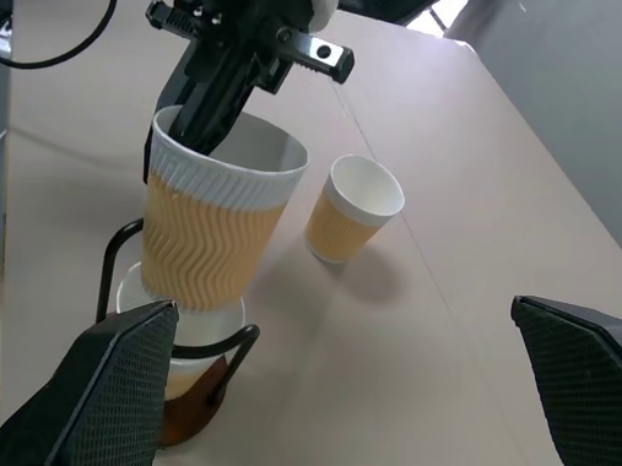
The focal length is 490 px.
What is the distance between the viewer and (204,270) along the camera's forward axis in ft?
0.734

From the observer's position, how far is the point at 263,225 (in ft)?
0.714

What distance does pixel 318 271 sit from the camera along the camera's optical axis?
45.6 centimetres

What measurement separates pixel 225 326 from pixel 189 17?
15.2 cm

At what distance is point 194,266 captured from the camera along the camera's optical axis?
8.75 inches

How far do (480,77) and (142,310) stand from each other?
3.033 ft

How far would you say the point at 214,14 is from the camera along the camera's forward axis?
21.4cm

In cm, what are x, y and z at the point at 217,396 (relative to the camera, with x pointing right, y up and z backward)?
(-6.4, -11.2, -32.7)

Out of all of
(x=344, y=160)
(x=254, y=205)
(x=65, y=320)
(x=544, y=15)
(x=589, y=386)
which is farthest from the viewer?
(x=544, y=15)

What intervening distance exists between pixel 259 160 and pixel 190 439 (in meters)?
0.196

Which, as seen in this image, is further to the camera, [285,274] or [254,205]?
[285,274]

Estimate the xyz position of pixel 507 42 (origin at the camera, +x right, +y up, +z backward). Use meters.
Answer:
(0.395, 0.384, -1.018)

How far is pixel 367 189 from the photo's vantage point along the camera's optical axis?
0.456 meters

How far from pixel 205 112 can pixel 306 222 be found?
0.896 feet

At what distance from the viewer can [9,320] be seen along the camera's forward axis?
0.317 meters

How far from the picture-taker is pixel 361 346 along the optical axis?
42.5 centimetres

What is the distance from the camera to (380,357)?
42.6 centimetres

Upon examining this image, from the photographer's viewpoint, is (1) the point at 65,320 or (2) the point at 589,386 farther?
(1) the point at 65,320

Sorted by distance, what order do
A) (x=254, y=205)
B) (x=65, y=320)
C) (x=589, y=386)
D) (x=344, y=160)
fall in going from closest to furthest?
1. (x=589, y=386)
2. (x=254, y=205)
3. (x=65, y=320)
4. (x=344, y=160)

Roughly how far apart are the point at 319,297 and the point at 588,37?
79.6 centimetres

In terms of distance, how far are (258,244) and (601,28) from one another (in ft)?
3.071

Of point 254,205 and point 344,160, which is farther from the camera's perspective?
point 344,160

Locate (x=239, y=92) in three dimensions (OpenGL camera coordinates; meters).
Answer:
(-0.032, 0.063, -0.224)
